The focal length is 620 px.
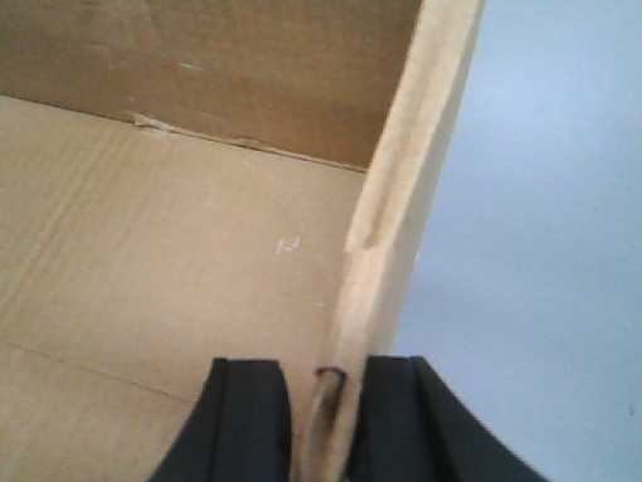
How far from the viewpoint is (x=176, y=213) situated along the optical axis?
1.133 feet

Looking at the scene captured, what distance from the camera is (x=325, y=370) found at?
0.10m

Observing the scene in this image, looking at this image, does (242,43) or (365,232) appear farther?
(242,43)

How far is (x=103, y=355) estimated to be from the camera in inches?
12.20

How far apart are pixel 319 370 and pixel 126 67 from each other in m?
0.28

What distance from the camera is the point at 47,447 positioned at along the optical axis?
0.957ft

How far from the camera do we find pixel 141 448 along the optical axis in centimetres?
28.9

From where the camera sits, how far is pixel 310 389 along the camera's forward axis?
0.27m

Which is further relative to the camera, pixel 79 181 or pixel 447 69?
pixel 79 181

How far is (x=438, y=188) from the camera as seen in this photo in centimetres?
34.8

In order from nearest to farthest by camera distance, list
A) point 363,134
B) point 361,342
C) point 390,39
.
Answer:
point 361,342 → point 390,39 → point 363,134

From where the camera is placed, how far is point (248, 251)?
1.092ft

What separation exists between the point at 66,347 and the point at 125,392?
4.0 cm

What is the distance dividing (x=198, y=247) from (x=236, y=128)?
0.07 metres

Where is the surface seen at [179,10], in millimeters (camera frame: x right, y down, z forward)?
(-65, -105, 283)

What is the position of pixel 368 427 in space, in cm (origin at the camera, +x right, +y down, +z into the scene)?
(0.7, 2.7, 9.3)

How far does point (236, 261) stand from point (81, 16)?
144 mm

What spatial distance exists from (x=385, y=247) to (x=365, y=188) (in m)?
0.01

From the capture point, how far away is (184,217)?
344 mm

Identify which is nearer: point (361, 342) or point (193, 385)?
point (361, 342)

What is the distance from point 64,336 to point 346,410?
0.840 feet

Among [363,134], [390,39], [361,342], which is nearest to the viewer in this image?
[361,342]

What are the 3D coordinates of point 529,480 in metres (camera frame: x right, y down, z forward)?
(0.025, 0.029, 0.076)
